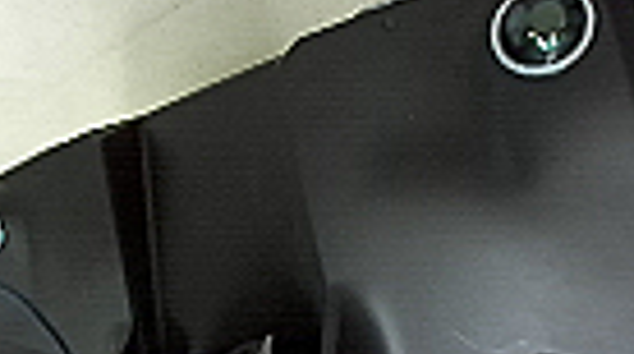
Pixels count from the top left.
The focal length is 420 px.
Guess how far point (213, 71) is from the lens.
Its depth is about 652 mm.

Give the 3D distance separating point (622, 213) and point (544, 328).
Approximately 81 mm.

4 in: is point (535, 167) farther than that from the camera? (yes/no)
yes

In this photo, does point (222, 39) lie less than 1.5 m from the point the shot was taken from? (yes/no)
yes

